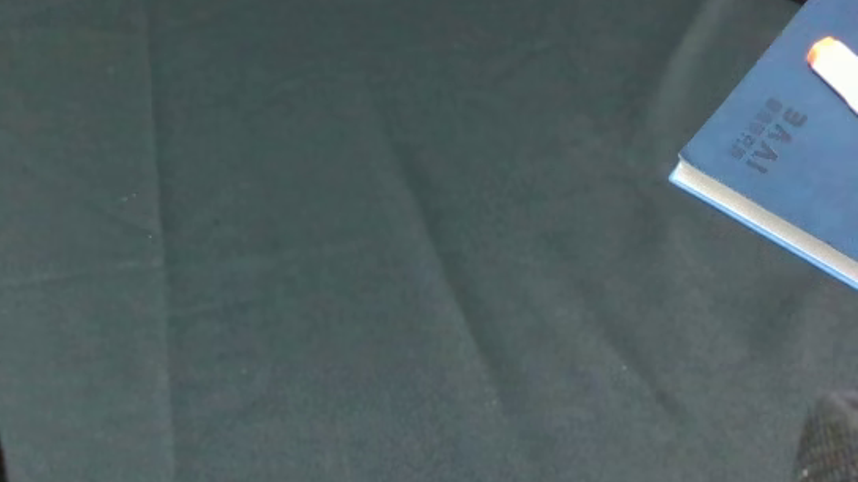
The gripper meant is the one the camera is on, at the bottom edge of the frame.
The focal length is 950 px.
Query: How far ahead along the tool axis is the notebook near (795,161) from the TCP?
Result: Around 30.2 centimetres to go.
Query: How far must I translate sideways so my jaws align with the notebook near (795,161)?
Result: 19.0 centimetres to the right, approximately.
